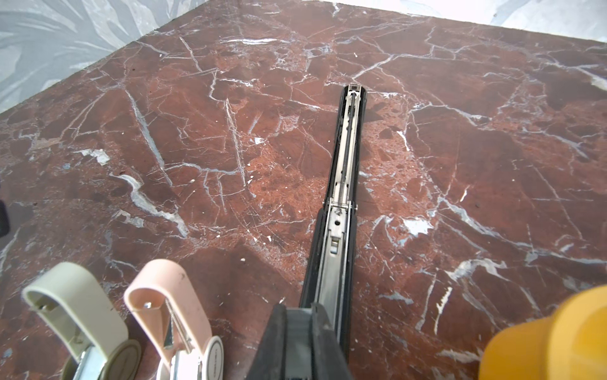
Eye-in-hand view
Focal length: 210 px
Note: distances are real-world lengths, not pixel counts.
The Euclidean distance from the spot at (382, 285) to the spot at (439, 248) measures 53 mm.
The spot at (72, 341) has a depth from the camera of 120 mm.
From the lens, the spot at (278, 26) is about 387 mm away.
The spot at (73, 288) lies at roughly 104 mm from the camera.
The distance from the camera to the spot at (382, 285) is 152 mm.
